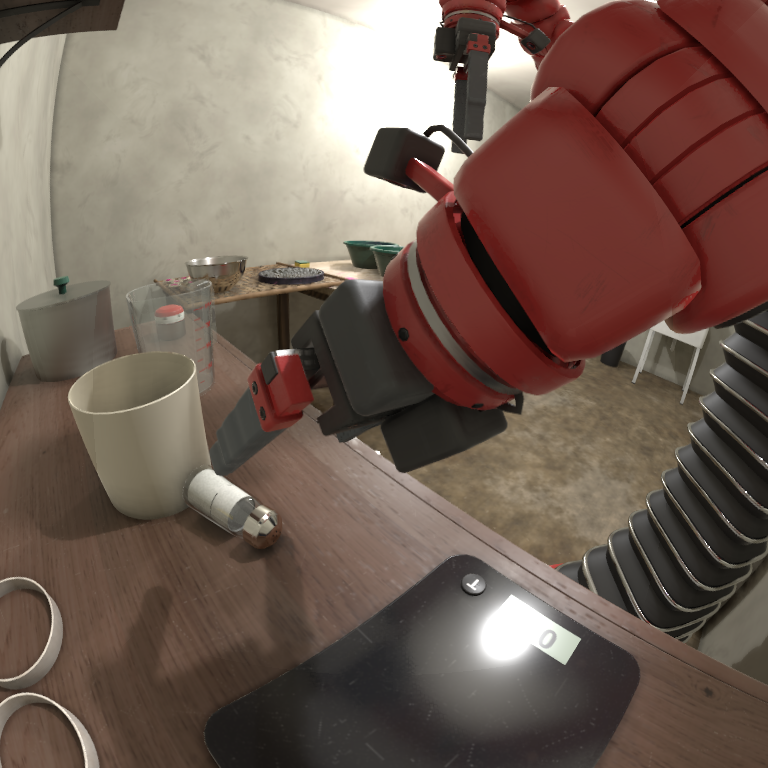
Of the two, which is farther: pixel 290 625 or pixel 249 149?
pixel 249 149

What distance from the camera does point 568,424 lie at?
2.123 meters

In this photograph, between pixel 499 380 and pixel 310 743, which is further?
pixel 310 743

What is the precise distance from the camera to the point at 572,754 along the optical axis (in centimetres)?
10.7

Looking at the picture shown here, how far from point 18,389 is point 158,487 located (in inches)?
19.12

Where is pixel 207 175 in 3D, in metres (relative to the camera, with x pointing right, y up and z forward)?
(-0.923, 1.090, 1.576)

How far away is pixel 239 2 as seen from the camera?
1.142 metres

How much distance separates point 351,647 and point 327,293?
1.519 m

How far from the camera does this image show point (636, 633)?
0.616ft

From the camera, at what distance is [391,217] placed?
8.358 ft

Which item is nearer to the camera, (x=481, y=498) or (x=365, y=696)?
(x=365, y=696)

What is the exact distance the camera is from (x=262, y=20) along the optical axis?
128.7 centimetres

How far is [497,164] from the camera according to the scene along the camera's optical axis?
0.240 ft

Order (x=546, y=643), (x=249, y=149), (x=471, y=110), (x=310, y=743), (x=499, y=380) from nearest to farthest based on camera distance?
(x=499, y=380) → (x=310, y=743) → (x=546, y=643) → (x=471, y=110) → (x=249, y=149)

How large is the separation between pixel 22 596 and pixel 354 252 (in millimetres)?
2094

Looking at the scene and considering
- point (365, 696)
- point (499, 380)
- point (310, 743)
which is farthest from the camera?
point (365, 696)

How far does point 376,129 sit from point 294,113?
0.648m

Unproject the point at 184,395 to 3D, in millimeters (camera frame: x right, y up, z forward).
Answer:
(-156, -9, 261)

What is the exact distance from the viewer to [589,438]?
1.985 metres

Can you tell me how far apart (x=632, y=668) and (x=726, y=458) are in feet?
2.089

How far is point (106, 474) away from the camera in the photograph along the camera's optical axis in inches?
9.39

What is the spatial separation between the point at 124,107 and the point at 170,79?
0.274 m

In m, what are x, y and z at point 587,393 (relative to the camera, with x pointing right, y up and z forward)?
(1.560, -0.073, 2.553)
